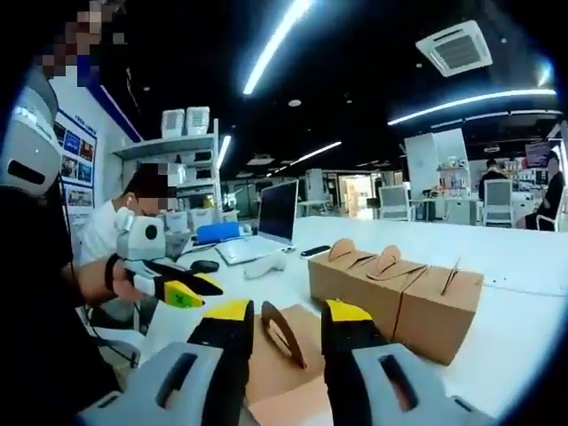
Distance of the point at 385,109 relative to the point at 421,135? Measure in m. 1.659
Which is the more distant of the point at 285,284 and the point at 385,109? point at 385,109
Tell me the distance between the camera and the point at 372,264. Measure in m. 0.259
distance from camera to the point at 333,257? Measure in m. 0.308
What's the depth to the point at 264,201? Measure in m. 0.932
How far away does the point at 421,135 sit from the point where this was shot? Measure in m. 3.569
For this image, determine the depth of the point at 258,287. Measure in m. 0.412
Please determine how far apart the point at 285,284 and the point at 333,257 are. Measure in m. 0.163
